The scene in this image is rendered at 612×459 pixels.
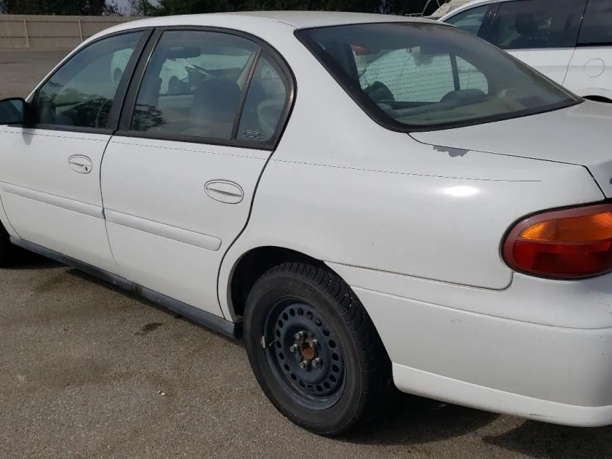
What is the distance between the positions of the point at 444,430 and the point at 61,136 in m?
2.48

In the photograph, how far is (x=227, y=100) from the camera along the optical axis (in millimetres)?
3242

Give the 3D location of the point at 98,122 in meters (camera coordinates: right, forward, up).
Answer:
(-1.04, 3.89, 0.54)

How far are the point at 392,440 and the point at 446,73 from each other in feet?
5.05

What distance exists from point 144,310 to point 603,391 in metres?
2.83

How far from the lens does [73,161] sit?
3.91 meters

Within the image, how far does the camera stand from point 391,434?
9.77ft

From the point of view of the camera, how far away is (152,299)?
3.73m

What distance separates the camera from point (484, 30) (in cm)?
750

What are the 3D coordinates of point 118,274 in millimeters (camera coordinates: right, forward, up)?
(-947, 3917, -229)

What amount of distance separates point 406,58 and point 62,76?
2071 millimetres

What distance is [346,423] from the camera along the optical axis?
2.85 m

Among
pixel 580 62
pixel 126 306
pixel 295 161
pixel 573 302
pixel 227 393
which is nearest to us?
pixel 573 302

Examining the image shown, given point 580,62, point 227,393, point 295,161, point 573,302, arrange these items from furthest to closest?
point 580,62, point 227,393, point 295,161, point 573,302

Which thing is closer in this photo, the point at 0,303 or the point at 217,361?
the point at 217,361

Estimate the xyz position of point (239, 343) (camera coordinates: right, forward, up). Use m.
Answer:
(-0.34, 3.92, -0.59)

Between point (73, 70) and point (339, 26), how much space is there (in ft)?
5.54

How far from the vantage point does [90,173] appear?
3.78 metres

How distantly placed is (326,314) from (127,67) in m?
1.78

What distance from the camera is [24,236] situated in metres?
4.60

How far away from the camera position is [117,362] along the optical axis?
3762mm

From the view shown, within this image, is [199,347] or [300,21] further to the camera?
[199,347]
